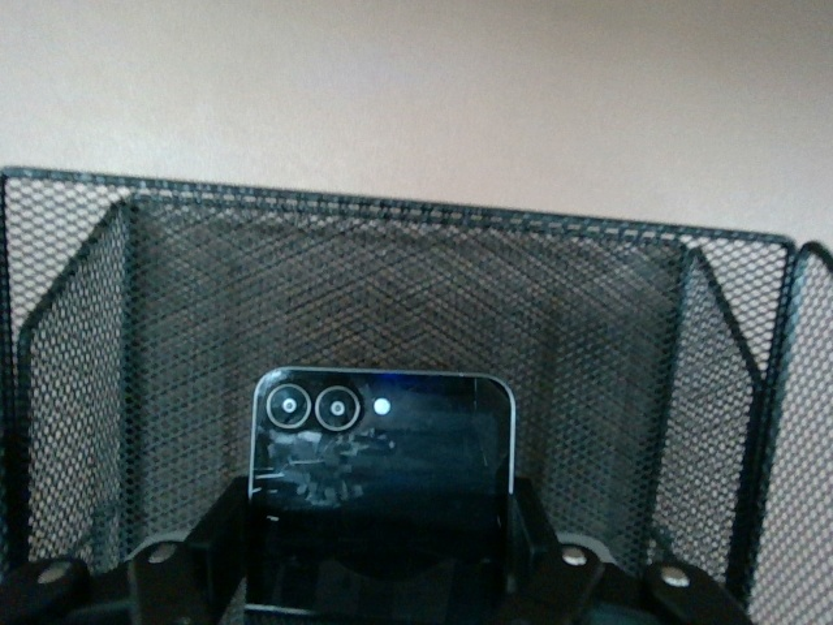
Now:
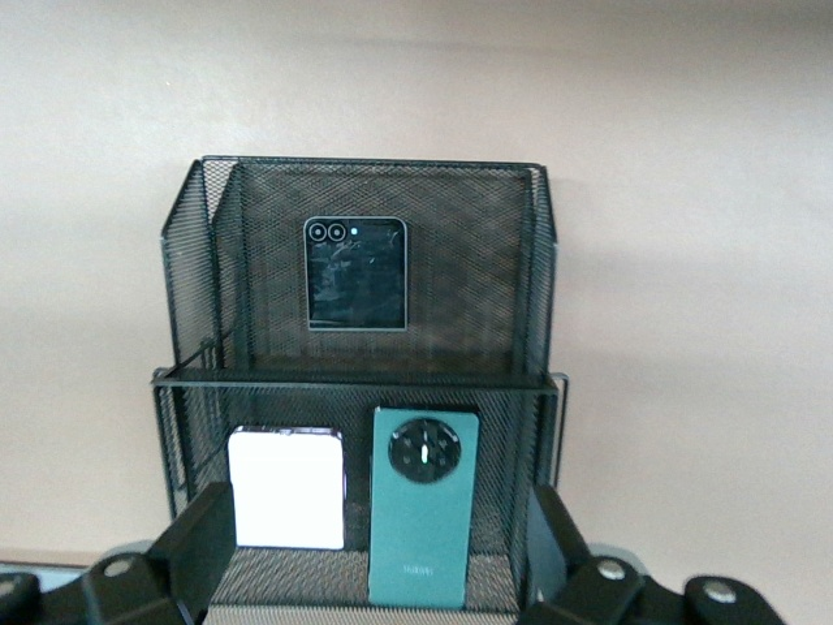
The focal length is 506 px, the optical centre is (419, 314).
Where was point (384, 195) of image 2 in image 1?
[417, 279]
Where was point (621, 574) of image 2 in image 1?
on the gripper
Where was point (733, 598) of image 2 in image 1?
on the gripper
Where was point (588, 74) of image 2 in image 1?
[802, 81]
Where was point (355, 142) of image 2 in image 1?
[368, 174]
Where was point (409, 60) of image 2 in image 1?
[480, 30]
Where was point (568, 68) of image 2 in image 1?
[766, 67]
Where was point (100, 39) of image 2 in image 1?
out of view
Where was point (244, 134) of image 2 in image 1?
[146, 146]
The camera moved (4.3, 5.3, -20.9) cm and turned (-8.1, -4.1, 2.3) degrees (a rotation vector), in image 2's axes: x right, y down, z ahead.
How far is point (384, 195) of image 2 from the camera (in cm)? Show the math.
In image 1: (417, 279)
Lens distortion: small
Corrected for the turn = (417, 279) rotated by (8.1, 4.1, -2.3) degrees = (451, 205)
Shift in x = 451 - 384 = 67 px
Pixels from centre = 451 - 419 = 32 px
Depth = (focal length * move right - pixels from centre * move ahead) / shift = (506 * 4.3 - 32 * (-20.9)) / 67 = (2175.8 - (-668.8)) / 67 = 2844.6 / 67 = 42.5 cm
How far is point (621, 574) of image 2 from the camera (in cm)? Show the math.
In image 1: it moves with the camera, so can't triangulate
Depth: about 10.2 cm
